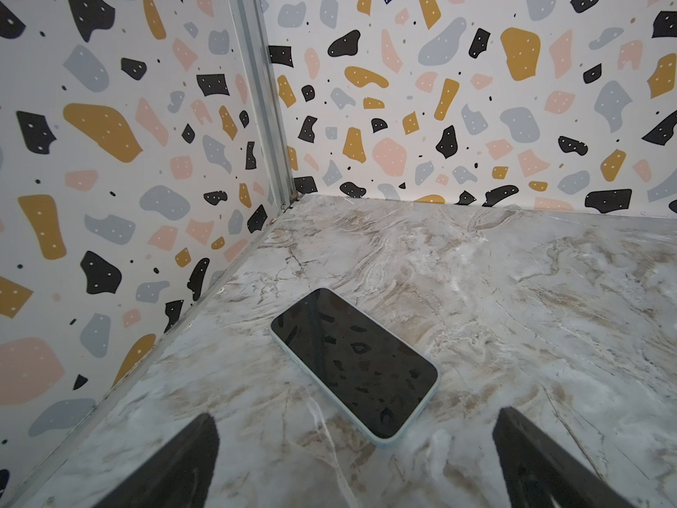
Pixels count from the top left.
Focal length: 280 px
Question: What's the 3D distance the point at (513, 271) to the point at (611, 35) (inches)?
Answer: I get 11.4 in.

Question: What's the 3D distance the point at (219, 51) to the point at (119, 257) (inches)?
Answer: I get 11.3 in.

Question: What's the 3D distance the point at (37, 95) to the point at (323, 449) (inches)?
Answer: I get 13.3 in.

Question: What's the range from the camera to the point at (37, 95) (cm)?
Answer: Depth: 24.7 cm.

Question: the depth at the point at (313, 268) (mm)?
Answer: 352 mm from the camera.

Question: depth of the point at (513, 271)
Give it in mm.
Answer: Roughly 308 mm.

